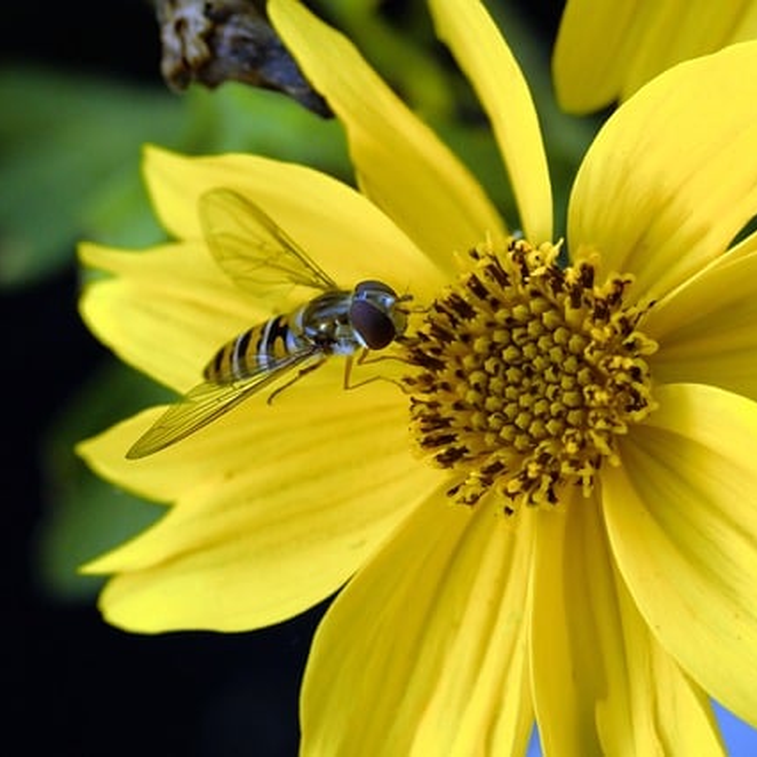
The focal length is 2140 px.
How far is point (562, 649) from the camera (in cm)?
9.7
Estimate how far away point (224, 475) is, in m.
0.104
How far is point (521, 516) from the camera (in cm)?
10.0
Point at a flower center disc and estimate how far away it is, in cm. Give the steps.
Location: (526, 374)
Opposite edges: (477, 502), (576, 263)
Size in pixels = sqrt((576 - 477)^2 + (502 - 263)^2) = 259 px
Real size ≈ 1.2 cm
Distance from the camera = focal length * real size / size in pixels = 2140 * 1.2 / 259 = 9.9 cm
